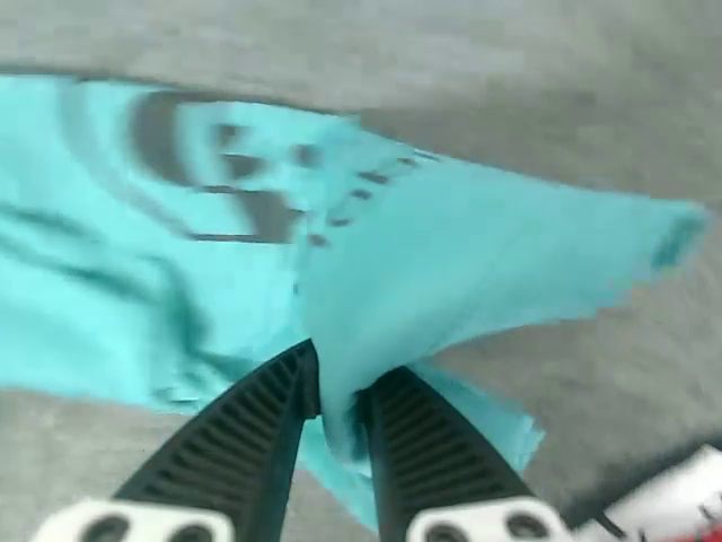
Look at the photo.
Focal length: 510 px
Input: What's the camera depth reading for the spot at pixel (245, 472) (cm)?
Output: 8.7 cm
Input: What depth would a depth sensor at the camera report for the spot at pixel (128, 229) (cm)?
Output: 20.4 cm
Input: what is distance of the spot at pixel (75, 496) to the camera
Measure in cm.
Output: 25.2 cm
Input: Which one's nearer, the spot at pixel (581, 366) or the spot at pixel (117, 53)?
Output: the spot at pixel (117, 53)
Input: Any idea how far the spot at pixel (117, 53) is from the spot at pixel (128, 229) (cm)?
Output: 6.6 cm
Input: Give me the direct distance from the spot at pixel (581, 366) to the spot at pixel (93, 478). Measure in cm.
Output: 24.0 cm
Input: What distance separates the spot at pixel (93, 478) from the camera (cm)?
Output: 24.9 cm
Input: Tell me how far it is between the spot at pixel (75, 496) and the spot at pixel (245, 472). Measure in cm.
Output: 21.9 cm
